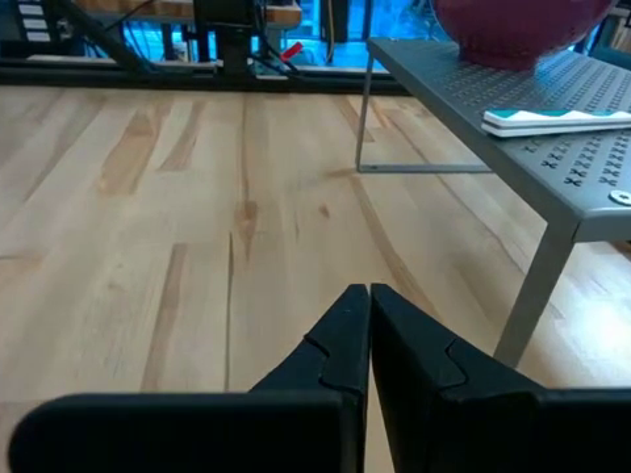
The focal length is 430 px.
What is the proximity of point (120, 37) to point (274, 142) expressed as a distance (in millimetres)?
345

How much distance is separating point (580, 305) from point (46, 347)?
14.17 inches

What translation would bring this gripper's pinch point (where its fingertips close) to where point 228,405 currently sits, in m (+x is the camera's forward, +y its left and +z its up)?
(-0.073, 0.023, 0.005)

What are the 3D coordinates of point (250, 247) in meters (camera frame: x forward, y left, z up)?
(0.346, 0.052, -0.009)

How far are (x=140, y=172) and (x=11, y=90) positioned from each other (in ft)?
1.166

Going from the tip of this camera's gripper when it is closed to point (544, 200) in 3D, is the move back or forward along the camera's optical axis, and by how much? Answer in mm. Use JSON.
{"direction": "forward", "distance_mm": 48}

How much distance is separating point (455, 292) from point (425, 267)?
33mm

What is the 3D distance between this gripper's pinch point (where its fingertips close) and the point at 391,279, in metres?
0.220

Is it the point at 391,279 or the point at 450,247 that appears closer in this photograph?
the point at 391,279

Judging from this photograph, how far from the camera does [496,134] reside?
19.9 cm

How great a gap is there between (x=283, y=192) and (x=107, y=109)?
0.329m

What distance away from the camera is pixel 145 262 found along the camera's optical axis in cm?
32.5

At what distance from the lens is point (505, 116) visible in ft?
0.661

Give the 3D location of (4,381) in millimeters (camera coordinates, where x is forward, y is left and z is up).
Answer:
(235, 166, -78)

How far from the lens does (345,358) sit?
0.220ft

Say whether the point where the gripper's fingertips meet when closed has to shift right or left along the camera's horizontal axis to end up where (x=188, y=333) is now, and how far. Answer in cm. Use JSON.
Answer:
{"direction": "left", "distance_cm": 9.4}

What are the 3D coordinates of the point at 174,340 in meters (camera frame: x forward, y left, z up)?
(0.264, 0.086, -0.064)

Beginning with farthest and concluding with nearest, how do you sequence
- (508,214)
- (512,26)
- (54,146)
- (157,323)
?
(54,146)
(508,214)
(512,26)
(157,323)

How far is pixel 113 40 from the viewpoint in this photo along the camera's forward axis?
645 mm

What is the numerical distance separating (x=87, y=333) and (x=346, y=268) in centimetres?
17.9

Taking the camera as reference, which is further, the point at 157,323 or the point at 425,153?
the point at 425,153

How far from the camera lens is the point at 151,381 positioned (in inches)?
9.43

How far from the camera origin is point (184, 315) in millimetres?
281

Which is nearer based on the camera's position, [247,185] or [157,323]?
[157,323]

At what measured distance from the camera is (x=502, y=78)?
0.311 meters

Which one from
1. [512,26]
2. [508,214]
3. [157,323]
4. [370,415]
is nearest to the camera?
[370,415]

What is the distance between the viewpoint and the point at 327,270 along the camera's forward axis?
32.9cm
